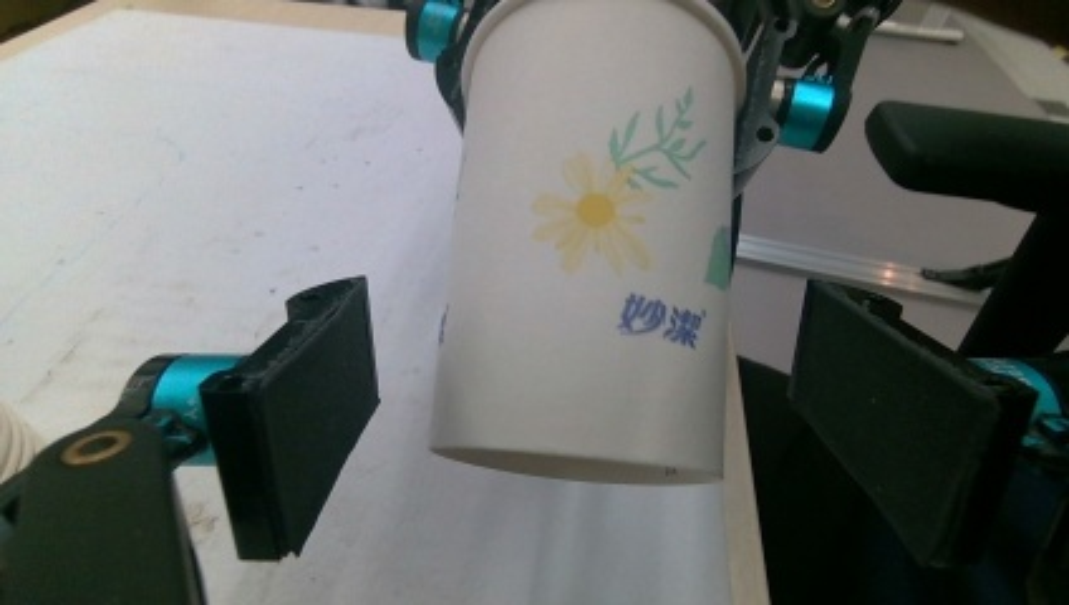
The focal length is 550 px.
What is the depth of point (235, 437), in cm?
6.6
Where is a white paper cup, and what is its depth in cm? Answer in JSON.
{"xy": [581, 397], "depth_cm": 8.5}
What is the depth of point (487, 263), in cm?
10.0
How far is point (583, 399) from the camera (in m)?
0.09
